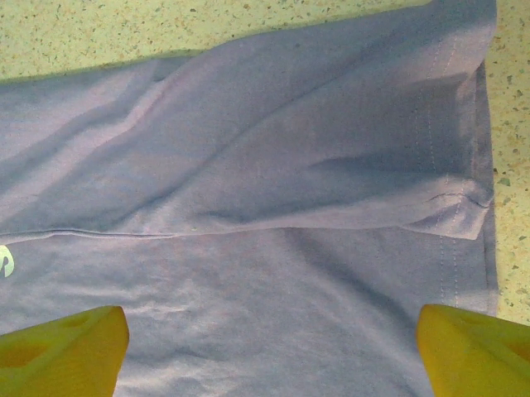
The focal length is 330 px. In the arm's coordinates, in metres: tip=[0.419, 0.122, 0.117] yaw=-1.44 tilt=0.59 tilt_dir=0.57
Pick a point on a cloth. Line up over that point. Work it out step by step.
Cloth: pixel (273, 193)
Going straight down, the gripper lands at: (318, 271)
Gap right in the picture ≈ -0.027 m
Gap up in the picture ≈ 0.047 m
Picture right, in the arm's axes = (cos(yaw), sin(yaw)) = (cos(-1.44), sin(-1.44)) = (0.130, -0.991)
Picture up, in the arm's axes = (-sin(yaw), cos(yaw)) = (0.991, 0.130)
Move = gap right · picture right + gap up · picture up = -0.027 · (0.130, -0.991) + 0.047 · (0.991, 0.130) = (0.043, 0.033) m
Target = tip + move = (0.419, 0.122) + (0.043, 0.033) = (0.462, 0.155) m
Length of the move = √(0.043² + 0.033²) = 0.054 m
Lined up to begin with (within 0.02 m)? 0.054 ≥ 0.02, so no
